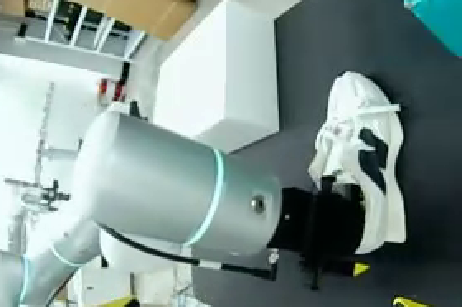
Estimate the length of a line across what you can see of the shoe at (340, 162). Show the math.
Real span ≈ 12.6 cm
Opposite edges: (310, 164), (394, 161)
Span in the image = √((394 - 310)² + (164 - 161)²) = 84 px
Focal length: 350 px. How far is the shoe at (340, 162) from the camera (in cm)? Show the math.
Depth = focal length · real span / span in the image = 350 · 12.6 / 84 = 52.5 cm
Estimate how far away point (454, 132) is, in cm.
43.7
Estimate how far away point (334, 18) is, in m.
0.641
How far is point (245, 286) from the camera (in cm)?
77.4
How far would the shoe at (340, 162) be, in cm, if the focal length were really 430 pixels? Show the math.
Depth = focal length · real span / span in the image = 430 · 12.6 / 84 = 64.5 cm
